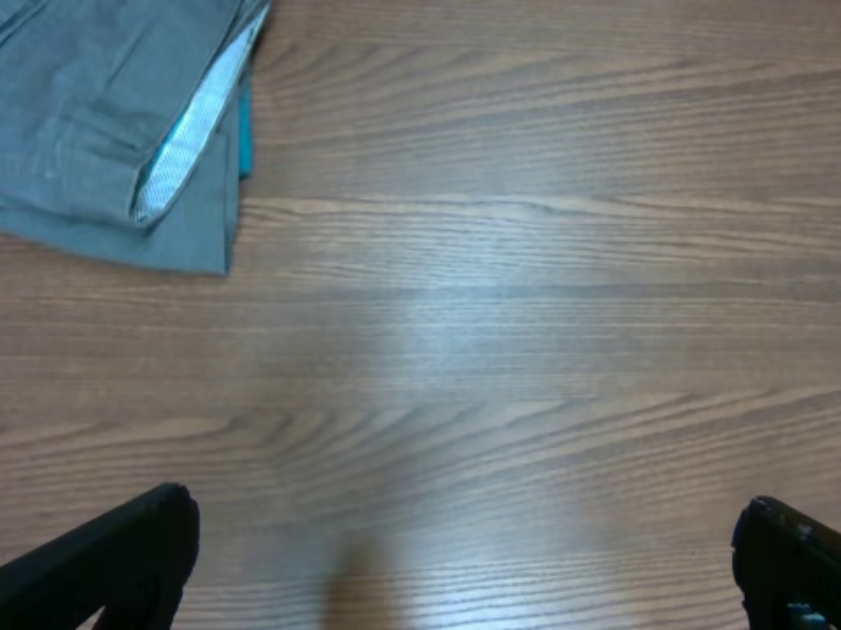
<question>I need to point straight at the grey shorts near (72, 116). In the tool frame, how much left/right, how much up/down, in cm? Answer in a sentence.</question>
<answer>Aligning the claw with the grey shorts near (72, 116) in gripper coordinates takes 23.3 centimetres left and 3.2 centimetres up.</answer>
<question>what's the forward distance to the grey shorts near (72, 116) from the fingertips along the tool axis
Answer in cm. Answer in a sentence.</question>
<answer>Depth-wise, along the approach, the grey shorts near (72, 116) lies in front of the fingers by 27.7 centimetres.</answer>
